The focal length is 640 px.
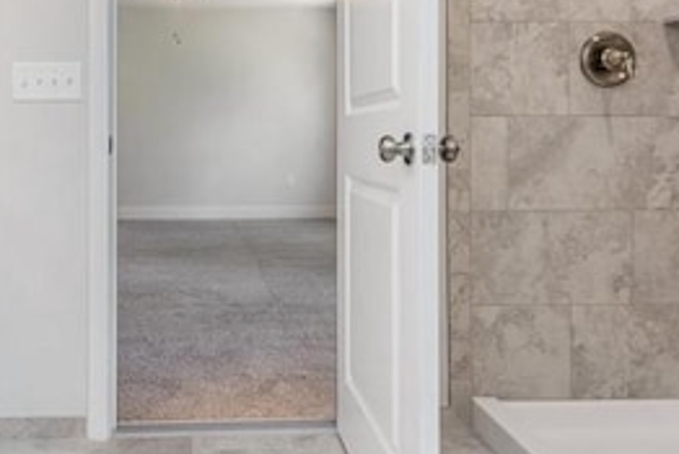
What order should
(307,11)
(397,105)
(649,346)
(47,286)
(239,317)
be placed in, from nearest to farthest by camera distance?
(397,105) → (47,286) → (649,346) → (239,317) → (307,11)

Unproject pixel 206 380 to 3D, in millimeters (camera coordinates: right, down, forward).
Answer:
(-522, 559, 2396)

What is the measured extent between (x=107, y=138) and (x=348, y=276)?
0.81 m

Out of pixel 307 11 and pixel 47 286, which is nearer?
pixel 47 286

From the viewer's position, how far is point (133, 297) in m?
3.65

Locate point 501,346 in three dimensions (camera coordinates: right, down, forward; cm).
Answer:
(48, 36, 222)

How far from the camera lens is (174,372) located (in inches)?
96.7

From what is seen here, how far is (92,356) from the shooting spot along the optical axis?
1844 mm

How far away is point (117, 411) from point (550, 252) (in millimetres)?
1476

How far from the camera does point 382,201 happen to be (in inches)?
59.4

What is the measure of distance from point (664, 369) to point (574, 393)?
302 millimetres

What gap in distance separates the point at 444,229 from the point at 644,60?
2.68 feet

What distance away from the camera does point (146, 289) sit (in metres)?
3.83

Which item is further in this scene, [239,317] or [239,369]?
[239,317]

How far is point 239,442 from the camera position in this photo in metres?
1.95

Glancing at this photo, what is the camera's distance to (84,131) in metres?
1.79

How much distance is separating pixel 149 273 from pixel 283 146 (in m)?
3.58

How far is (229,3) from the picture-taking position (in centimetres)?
695

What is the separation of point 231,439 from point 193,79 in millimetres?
5911

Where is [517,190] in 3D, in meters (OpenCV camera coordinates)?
(0.53, -0.13, 2.16)

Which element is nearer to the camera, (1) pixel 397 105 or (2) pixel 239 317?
(1) pixel 397 105

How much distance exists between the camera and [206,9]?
23.1 ft

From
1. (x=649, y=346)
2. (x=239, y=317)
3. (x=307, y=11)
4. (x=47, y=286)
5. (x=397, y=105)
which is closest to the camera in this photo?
(x=397, y=105)
